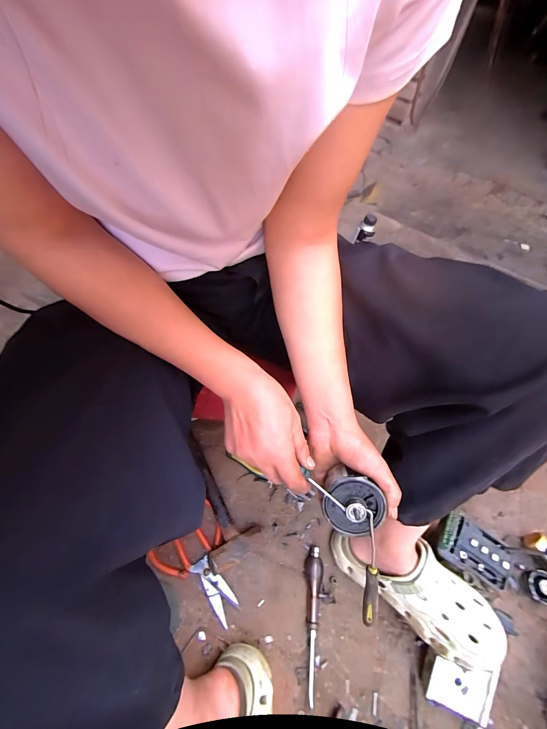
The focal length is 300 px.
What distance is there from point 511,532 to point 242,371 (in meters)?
0.696

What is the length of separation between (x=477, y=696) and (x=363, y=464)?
454 millimetres

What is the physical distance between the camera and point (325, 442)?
349mm

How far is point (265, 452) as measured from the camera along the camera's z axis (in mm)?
301

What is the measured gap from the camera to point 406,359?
12.21 inches

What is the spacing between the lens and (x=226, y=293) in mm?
367

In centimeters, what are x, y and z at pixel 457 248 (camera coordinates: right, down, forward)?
(71.2, -45.0, 117.2)

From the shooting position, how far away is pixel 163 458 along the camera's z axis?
0.263 metres

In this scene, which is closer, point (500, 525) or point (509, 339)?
point (509, 339)

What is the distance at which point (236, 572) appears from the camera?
53.1cm

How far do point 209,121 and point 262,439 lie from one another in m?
0.249

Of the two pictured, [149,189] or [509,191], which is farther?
[509,191]

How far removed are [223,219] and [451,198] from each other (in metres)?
1.468

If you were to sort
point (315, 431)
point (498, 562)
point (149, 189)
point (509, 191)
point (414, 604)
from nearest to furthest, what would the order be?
point (149, 189), point (315, 431), point (414, 604), point (498, 562), point (509, 191)

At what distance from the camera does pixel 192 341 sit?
0.306m

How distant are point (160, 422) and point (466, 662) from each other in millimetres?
554

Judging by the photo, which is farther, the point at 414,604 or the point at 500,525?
the point at 500,525

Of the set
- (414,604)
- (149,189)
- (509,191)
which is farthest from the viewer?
(509,191)

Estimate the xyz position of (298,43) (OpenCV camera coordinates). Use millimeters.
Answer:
(11, -138, 130)

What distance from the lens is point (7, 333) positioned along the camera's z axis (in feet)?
2.290

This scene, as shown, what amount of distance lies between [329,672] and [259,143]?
0.689 m

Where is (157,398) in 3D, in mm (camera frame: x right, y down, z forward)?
(-106, 31, 277)

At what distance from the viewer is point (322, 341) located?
0.342 meters
